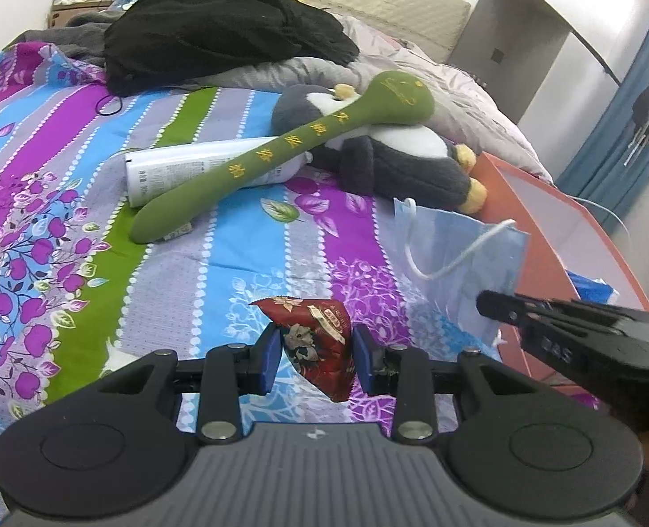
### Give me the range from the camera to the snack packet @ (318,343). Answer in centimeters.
14.3

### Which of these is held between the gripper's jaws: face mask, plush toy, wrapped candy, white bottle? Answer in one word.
Candy

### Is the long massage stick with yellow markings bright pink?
No, it is green.

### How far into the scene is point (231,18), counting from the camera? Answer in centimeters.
43.7

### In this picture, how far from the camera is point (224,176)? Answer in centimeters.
31.4

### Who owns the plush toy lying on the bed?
Can't tell from the photo.

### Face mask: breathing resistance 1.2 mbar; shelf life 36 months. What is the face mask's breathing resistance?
1.2 mbar

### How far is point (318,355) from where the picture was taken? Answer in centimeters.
14.4

